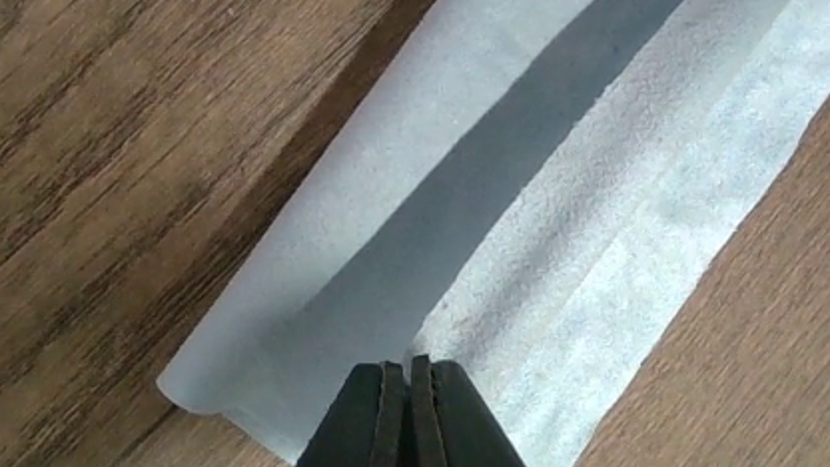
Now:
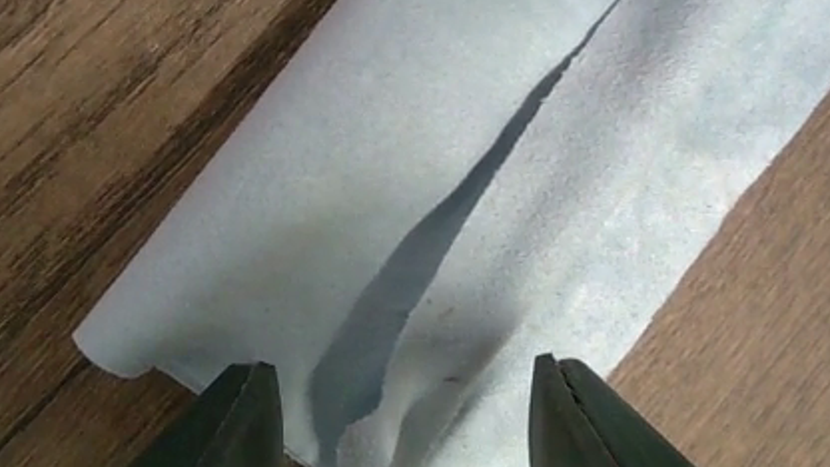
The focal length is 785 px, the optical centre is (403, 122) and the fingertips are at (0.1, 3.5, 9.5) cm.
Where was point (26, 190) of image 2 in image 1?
[100, 294]
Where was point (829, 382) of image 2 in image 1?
[774, 450]
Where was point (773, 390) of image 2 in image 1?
[725, 457]
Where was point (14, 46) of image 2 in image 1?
[95, 176]
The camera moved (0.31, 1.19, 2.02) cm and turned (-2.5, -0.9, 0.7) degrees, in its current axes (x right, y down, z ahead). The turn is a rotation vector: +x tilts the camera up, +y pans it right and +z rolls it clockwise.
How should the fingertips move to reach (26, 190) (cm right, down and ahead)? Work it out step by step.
In image 1: (100, 294)
Lens distortion: small
Without the rotation = (100, 294) rotated by (2.5, 0.9, -0.7) degrees = (118, 261)
Disparity in x = 118 - 26 = 92 px
Pixels from centre = 118 - 403 = -285 px
Depth = (focal length * move right - pixels from centre * move ahead) / disparity = (785 * 0.31 - (-285) * 2.02) / 92 = (243.35 - (-575.7)) / 92 = 819.05 / 92 = 8.9 cm
Right of the camera = (x - centre x) * depth / focal length = (26 - 403) * 8.9 / 785 = -4.3 cm
Down from the camera = (y - centre y) * depth / focal length = (190 - 122) * 8.9 / 785 = 0.8 cm
From the fingertips = (right, down, depth) - fingertips = (-4.3, 0.8, 8.9) - (0.1, 3.5, 9.5) = (-4.4, -2.7, -0.6) cm
Between the fingers? no
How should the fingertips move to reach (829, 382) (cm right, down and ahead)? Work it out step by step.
In image 1: (774, 450)
Lens distortion: small
Without the rotation = (774, 450) rotated by (2.5, 0.9, -0.7) degrees = (786, 408)
Disparity in x = 786 - 829 = -43 px
Pixels from centre = 786 - 403 = 383 px
Depth = (focal length * move right - pixels from centre * move ahead) / disparity = (785 * 0.31 - 383 * 2.02) / (-43) = (243.35 - 773.66) / (-43) = -530.31 / (-43) = 12.3 cm
Right of the camera = (x - centre x) * depth / focal length = (829 - 403) * 12.3 / 785 = 6.7 cm
Down from the camera = (y - centre y) * depth / focal length = (382 - 122) * 12.3 / 785 = 4.1 cm
From the fingertips = (right, down, depth) - fingertips = (6.7, 4.1, 12.3) - (0.1, 3.5, 9.5) = (6.6, 0.6, 2.8) cm
Between the fingers? no
